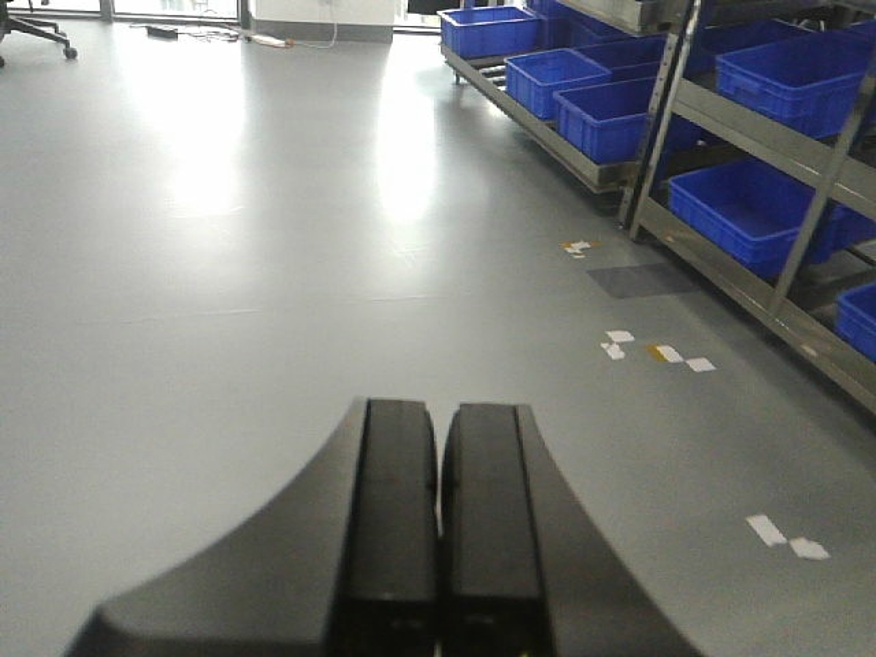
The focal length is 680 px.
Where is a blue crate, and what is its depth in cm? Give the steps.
Pixel: (530, 82)
Edges: (508, 92), (609, 73)
Apparent span = sqrt((609 - 508)**2 + (92 - 73)**2) = 103 px
Real span ~ 41.6 cm
Distance from the camera = focal length * real span / apparent span = 680 * 41.6 / 103 = 274.6 cm
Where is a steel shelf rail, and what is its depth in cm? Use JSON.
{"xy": [838, 177], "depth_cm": 156.7}
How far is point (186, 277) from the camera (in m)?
1.943
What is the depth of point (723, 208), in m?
2.199
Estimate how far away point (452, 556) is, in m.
0.084
